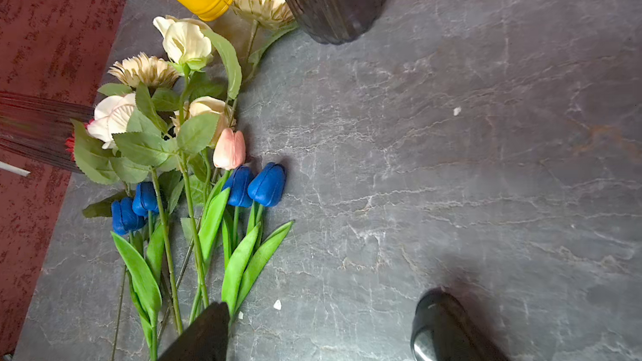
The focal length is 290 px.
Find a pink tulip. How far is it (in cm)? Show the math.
Pixel: (230, 149)
Endpoints: (226, 168), (235, 132)
Apparent size = √((235 - 226)² + (168 - 132)²) = 37 px
True size ≈ 4.1 cm
Depth = focal length · true size / apparent size = 290 · 4.1 / 37 = 32.1 cm
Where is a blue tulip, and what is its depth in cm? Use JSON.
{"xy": [267, 185], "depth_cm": 29.4}
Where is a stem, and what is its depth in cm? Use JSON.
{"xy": [170, 262], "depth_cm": 34.3}
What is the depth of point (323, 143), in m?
0.307
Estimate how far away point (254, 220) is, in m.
0.311
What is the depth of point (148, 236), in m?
0.371
